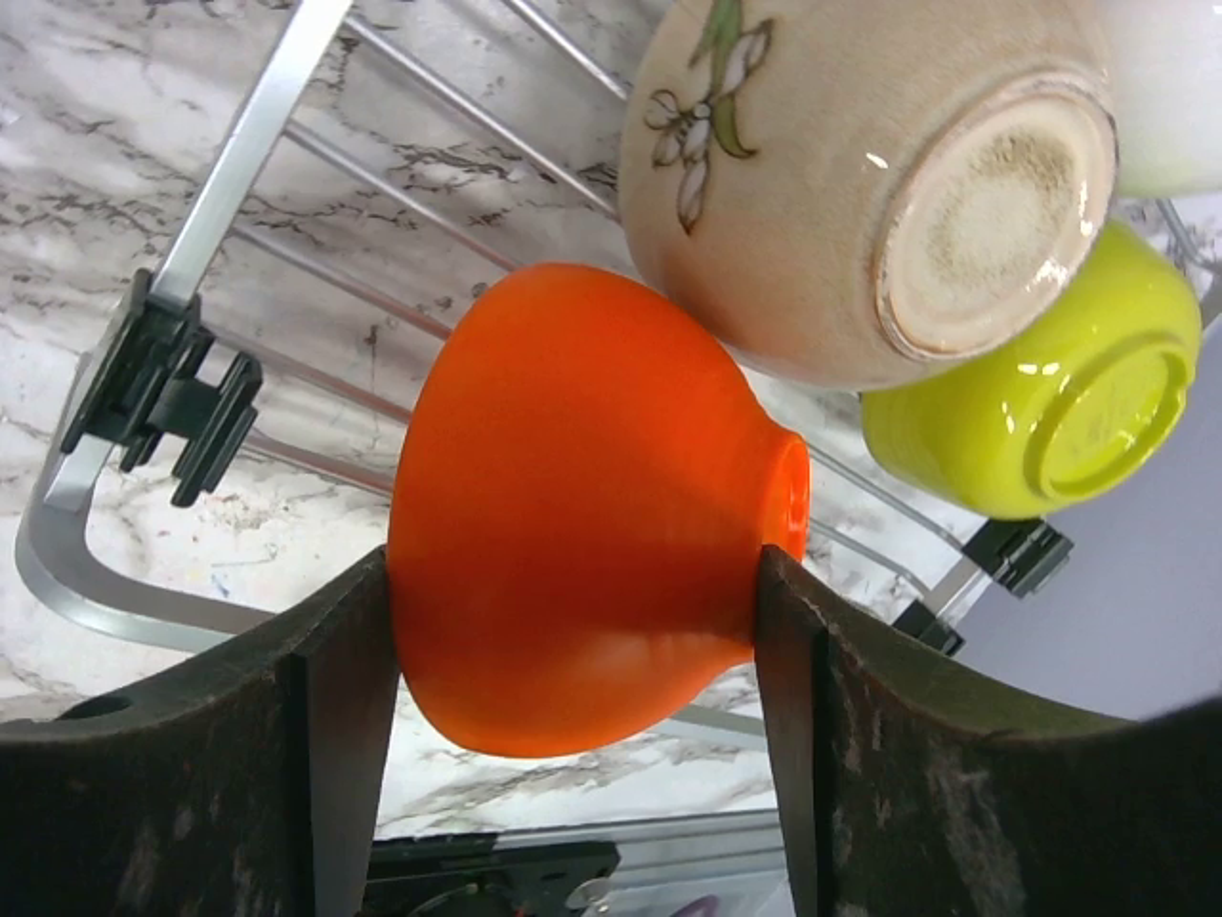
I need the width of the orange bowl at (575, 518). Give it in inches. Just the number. 2.7
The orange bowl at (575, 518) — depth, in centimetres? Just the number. 12.2
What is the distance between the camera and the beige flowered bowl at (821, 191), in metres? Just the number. 0.140
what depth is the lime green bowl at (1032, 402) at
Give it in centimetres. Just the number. 21.5
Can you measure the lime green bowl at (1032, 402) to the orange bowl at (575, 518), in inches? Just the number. 6.3
